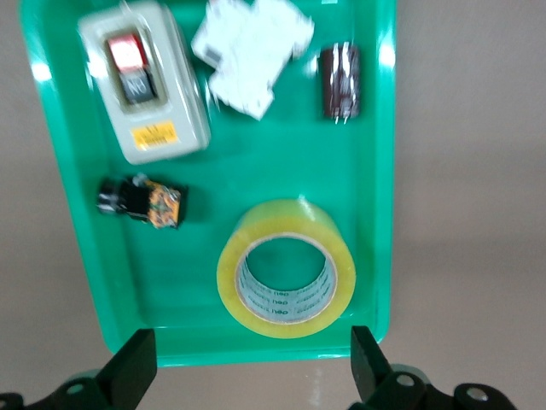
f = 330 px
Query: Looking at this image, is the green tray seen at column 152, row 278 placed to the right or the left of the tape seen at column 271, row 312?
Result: Left.
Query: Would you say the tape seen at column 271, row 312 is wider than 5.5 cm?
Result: Yes.
